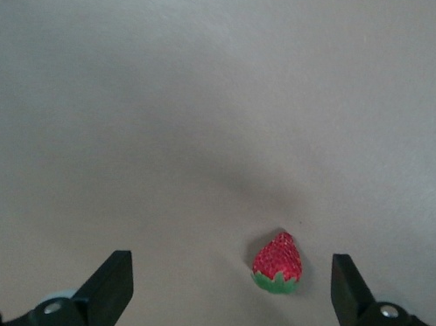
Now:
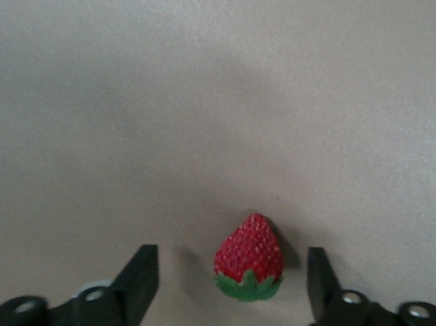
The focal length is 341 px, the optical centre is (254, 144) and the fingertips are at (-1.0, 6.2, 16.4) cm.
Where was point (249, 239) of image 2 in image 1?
[280, 250]
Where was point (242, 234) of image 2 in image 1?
[275, 246]
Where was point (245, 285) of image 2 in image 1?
[275, 282]
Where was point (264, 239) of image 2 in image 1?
[290, 251]
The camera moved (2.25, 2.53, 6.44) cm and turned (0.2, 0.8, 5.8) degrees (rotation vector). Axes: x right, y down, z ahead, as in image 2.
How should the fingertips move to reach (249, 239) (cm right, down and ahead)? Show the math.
In image 1: (280, 250)
Lens distortion: small
Without the rotation = (280, 250) rotated by (-0.2, -0.8, -5.8) degrees = (286, 248)
Parallax in x = 286 − 249 = 37 px
Pixels from centre = 286 − 254 = 32 px
Depth = (focal length × move right − pixels from centre × move ahead) ÷ parallax = (341 × 2.25 − 32 × 6.44) ÷ 37 = (767.25 − 206.08) ÷ 37 = 561.17 ÷ 37 = 15.2 cm
Right of the camera = (x − centre x) × depth ÷ focal length = (249 − 254) × 15.2 ÷ 341 = -0.2 cm
Down from the camera = (y − centre y) × depth ÷ focal length = (239 − 144) × 15.2 ÷ 341 = 4.2 cm
Offset = (right, down, depth) − fingertips = (-0.2, 4.2, 15.2) − (-1.0, 6.2, 16.4) = (0.8, -2.0, -1.2) cm
Would closing now pinch that exact spot? no
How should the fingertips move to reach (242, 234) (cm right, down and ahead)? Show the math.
In image 1: (275, 246)
Lens distortion: small
Without the rotation = (275, 246) rotated by (-0.2, -0.8, -5.8) degrees = (281, 245)
Parallax in x = 281 − 242 = 39 px
Pixels from centre = 281 − 254 = 27 px
Depth = (focal length × move right − pixels from centre × move ahead) ÷ parallax = (341 × 2.25 − 27 × 6.44) ÷ 39 = (767.25 − 173.88) ÷ 39 = 593.37 ÷ 39 = 15.2 cm
Right of the camera = (x − centre x) × depth ÷ focal length = (242 − 254) × 15.2 ÷ 341 = -0.5 cm
Down from the camera = (y − centre y) × depth ÷ focal length = (234 − 144) × 15.2 ÷ 341 = 4.0 cm
Offset = (right, down, depth) − fingertips = (-0.5, 4.0, 15.2) − (-1.0, 6.2, 16.4) = (0.5, -2.2, -1.2) cm
Would closing now pinch that exact spot? no
